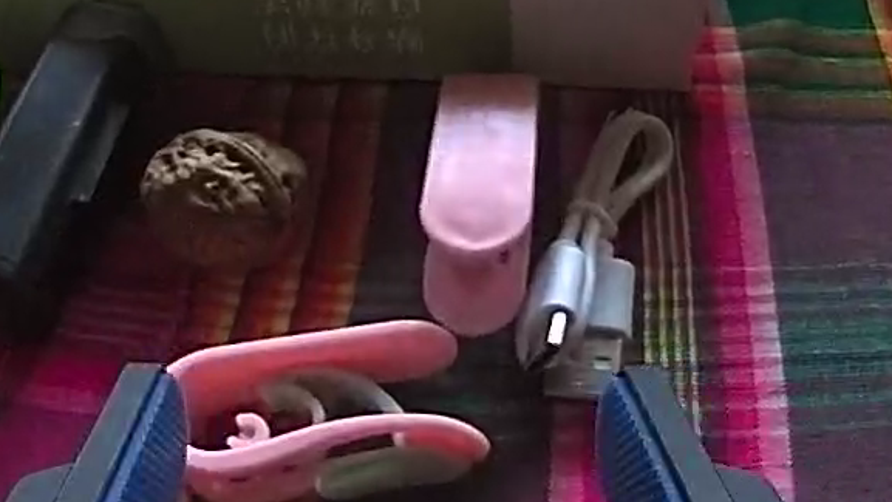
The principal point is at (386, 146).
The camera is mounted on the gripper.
Q1. Tell me the x, y and z of the walnut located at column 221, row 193 as seen from the camera, in millimeters, with x forward, y left, z up.
A1. (158, 27, -8)

Q2. camera frame is x forward, y left, z up. where is the pink clip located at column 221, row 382, in millimeters?
A2. (140, 24, -36)

